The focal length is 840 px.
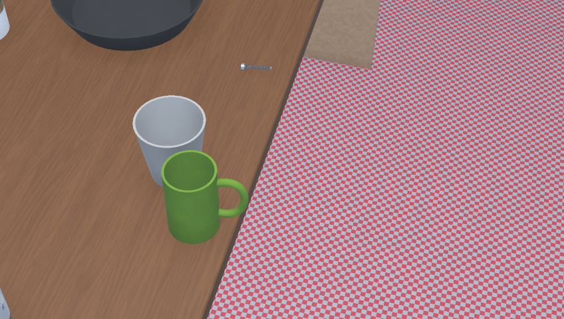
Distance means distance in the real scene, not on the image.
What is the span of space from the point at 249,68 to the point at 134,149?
22.1 cm

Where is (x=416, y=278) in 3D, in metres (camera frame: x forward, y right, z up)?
(2.145, 0.340, -0.303)

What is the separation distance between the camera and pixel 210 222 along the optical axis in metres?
1.026

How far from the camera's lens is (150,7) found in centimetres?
133.8

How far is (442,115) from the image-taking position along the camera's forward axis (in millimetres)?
2531

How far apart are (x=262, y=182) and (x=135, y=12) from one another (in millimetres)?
1071

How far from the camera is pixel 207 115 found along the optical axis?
1.189 m

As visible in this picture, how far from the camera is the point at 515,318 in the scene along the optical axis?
2075 millimetres

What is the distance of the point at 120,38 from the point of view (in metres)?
1.227

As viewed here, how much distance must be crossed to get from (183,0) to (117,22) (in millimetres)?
113

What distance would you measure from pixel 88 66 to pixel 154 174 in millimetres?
258

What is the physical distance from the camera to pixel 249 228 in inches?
88.12

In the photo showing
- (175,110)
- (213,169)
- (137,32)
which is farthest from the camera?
(137,32)

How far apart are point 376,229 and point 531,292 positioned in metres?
0.422

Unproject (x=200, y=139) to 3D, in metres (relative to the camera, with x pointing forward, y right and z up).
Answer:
(1.049, -0.101, 0.024)

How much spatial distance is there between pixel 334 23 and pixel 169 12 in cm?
128.9

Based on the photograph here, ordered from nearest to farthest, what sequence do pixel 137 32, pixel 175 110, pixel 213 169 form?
pixel 213 169 < pixel 175 110 < pixel 137 32

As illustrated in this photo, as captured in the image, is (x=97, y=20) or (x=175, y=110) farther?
(x=97, y=20)

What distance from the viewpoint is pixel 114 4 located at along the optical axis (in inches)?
52.75

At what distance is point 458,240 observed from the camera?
7.303ft

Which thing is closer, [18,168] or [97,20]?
[18,168]

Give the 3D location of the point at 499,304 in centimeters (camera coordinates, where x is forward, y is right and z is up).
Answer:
(209.9, 54.0, -36.1)

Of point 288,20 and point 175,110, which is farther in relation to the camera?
point 288,20
